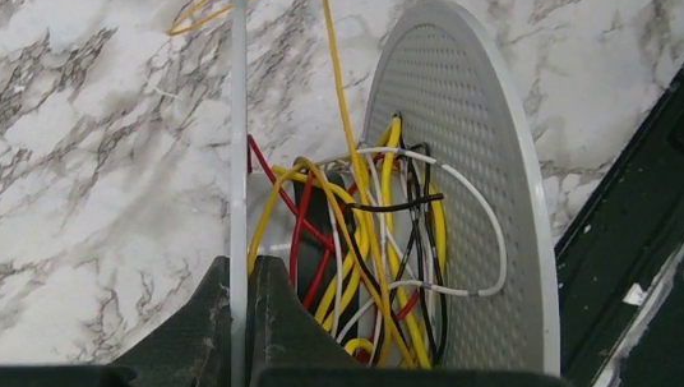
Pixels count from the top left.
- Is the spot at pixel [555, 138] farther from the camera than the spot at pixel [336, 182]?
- Yes.
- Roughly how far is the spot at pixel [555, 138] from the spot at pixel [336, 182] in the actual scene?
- 309 millimeters.
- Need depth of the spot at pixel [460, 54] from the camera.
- 162 millimeters.
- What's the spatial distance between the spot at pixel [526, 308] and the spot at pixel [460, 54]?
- 75 millimeters.
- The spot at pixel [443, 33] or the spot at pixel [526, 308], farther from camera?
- The spot at pixel [443, 33].
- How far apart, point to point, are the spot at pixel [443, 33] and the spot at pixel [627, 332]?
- 314 millimeters.
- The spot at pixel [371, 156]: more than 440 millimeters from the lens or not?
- No.
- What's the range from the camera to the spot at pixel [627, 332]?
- 400 millimeters.
